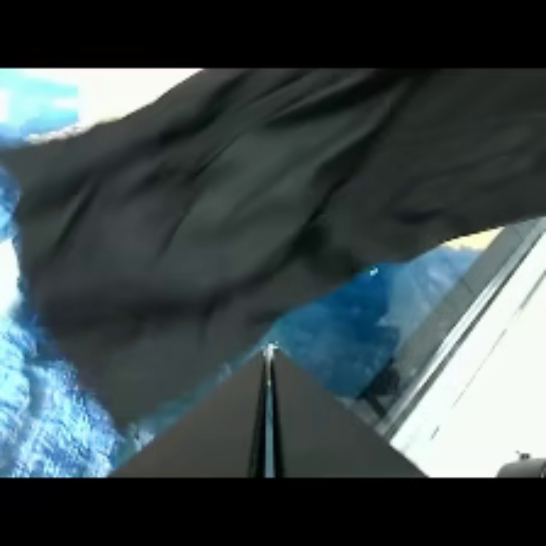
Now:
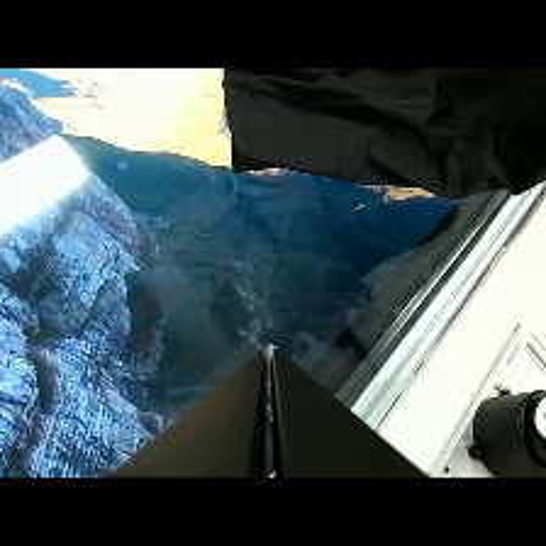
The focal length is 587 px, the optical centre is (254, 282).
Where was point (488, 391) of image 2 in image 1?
[509, 454]
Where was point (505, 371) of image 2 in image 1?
[526, 435]
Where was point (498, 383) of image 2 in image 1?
[518, 447]
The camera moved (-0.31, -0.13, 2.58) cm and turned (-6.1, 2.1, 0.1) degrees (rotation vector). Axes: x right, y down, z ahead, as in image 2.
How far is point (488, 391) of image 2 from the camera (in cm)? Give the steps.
Match in image 1: (509, 454)
Lens distortion: small
Without the rotation = (509, 454) rotated by (6.1, -2.1, -0.1) degrees = (478, 386)
Disparity in x = 478 - 488 = -10 px
Pixels from centre = 478 - 254 = 224 px
Depth = (focal length × move right - pixels from centre × move ahead) / disparity = (587 × (-0.31) - 224 × 2.58) / (-10) = (-181.97 - 577.92) / (-10) = -759.89 / (-10) = 76.0 cm
